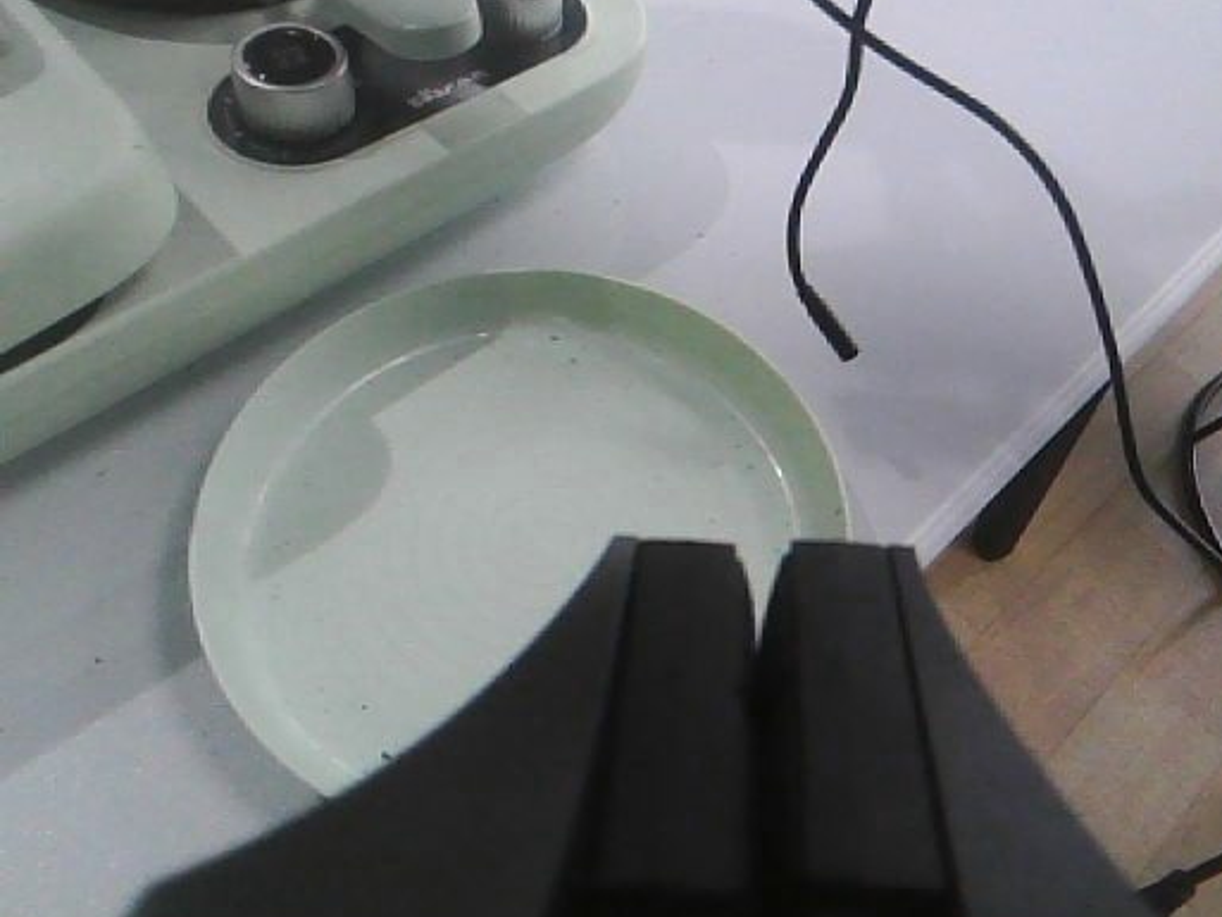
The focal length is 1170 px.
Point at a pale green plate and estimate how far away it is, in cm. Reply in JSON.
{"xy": [432, 472], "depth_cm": 36.2}
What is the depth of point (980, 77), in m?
0.536
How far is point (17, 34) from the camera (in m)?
0.296
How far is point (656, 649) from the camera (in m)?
0.096
